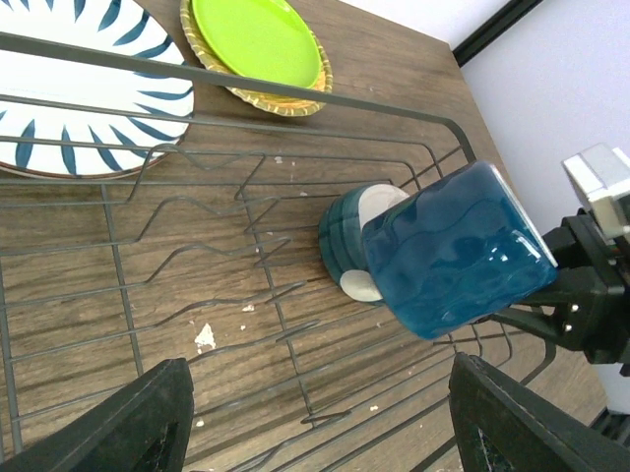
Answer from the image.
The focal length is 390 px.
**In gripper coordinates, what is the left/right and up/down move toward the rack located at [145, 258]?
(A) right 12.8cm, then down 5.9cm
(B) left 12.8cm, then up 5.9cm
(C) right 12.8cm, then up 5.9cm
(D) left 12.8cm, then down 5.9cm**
(D) left 12.8cm, then down 5.9cm

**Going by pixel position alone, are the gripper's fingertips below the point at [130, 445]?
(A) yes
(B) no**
(B) no

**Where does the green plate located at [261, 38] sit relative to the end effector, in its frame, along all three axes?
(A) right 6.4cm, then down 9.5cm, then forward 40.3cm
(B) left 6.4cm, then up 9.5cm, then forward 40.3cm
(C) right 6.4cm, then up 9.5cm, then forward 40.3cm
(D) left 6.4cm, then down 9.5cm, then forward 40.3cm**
(B) left 6.4cm, then up 9.5cm, then forward 40.3cm

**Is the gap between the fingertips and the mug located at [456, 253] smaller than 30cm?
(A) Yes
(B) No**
(A) Yes

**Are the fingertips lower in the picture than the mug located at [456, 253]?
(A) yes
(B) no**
(A) yes

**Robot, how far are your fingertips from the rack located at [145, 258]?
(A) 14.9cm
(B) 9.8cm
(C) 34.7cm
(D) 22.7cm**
(D) 22.7cm

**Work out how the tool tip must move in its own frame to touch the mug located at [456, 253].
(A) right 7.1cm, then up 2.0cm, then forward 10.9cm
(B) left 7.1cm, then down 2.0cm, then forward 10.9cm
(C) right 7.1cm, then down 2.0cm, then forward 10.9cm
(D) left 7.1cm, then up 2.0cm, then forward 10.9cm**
(C) right 7.1cm, then down 2.0cm, then forward 10.9cm

